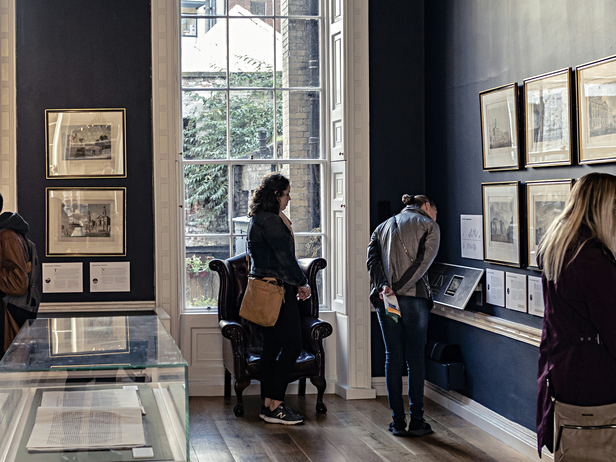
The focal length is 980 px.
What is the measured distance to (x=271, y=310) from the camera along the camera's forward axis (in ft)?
22.2

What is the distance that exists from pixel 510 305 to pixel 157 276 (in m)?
3.00

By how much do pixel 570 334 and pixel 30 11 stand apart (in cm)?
577

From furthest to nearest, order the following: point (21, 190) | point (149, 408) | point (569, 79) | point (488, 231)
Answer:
1. point (21, 190)
2. point (488, 231)
3. point (569, 79)
4. point (149, 408)

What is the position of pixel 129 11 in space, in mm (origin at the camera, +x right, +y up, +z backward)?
(-1423, 1745, -7891)

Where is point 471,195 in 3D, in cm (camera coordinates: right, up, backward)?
(116, 25, -696)

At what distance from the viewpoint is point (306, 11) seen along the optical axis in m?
8.32

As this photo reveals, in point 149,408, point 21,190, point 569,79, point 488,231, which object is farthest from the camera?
point 21,190

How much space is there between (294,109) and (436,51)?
4.24 feet

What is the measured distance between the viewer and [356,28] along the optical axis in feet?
26.2

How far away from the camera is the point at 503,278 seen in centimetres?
638

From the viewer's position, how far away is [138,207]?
26.0 feet

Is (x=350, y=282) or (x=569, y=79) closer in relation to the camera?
(x=569, y=79)

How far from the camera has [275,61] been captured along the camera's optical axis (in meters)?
8.27

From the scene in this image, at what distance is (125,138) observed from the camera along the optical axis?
791 cm

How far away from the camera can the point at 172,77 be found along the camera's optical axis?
26.0 feet

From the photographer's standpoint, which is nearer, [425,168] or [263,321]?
[263,321]

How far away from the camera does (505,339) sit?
6384 mm

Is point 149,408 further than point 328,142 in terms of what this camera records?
No

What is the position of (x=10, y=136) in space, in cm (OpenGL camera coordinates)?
(-234, 74, -781)

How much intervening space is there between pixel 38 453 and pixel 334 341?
5.52 metres

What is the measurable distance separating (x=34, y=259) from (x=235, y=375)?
2513 mm

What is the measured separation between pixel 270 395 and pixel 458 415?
1.39m
